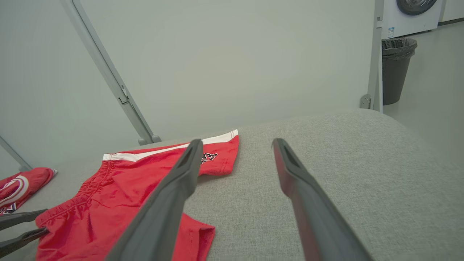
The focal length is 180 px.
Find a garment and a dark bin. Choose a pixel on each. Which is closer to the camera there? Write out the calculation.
Garment: pixel (86, 222), depth: about 25.2 cm
Dark bin: pixel (403, 52), depth: about 77.2 cm
Compare the depths: 25.2 < 77.2
Closer: garment
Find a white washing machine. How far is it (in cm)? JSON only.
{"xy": [411, 15], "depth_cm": 166.9}
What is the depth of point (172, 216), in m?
0.065
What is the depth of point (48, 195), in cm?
37.8
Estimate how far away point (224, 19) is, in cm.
55.4
